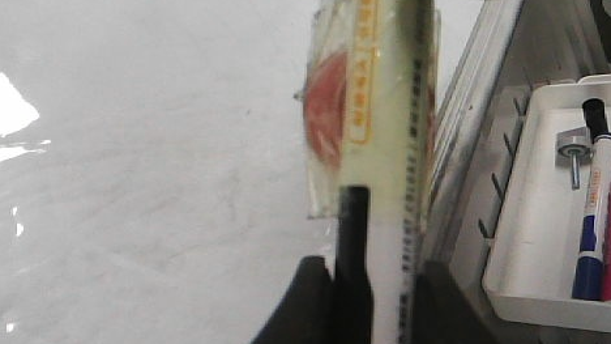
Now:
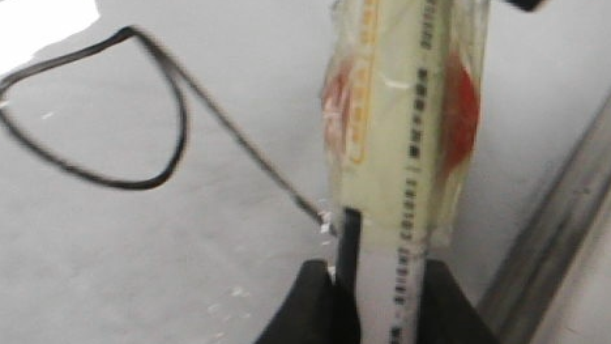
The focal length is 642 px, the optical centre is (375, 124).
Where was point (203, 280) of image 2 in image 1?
[122, 288]
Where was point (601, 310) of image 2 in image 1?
[548, 216]
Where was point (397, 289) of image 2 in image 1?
moved
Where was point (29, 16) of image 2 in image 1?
out of view
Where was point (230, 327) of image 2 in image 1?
[158, 320]
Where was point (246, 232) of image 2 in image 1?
[154, 237]
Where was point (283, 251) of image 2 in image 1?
[194, 243]
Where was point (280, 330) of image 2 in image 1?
on the gripper
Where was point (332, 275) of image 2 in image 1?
on the gripper
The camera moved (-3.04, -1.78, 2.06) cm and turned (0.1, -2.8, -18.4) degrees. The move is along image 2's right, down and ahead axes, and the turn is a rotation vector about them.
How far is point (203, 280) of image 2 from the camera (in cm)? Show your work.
Match in image 1: (122, 288)
Lens distortion: small
With the camera's turn undone = (122, 288) rotated by (-0.1, 2.8, 18.4) degrees = (119, 204)
Disparity in x = 119 - 203 = -84 px
Pixels from centre = 119 - 375 = -256 px
Depth = (focal length * move right - pixels from centre * move ahead) / disparity = (642 * (-3.04) - (-256) * 2.06) / (-84) = (-1951.68 - (-527.36)) / (-84) = -1424.32 / (-84) = 17.0 cm
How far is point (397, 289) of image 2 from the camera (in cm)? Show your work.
Match in image 1: it moved, so can't triangulate
Estimated depth: about 9.6 cm
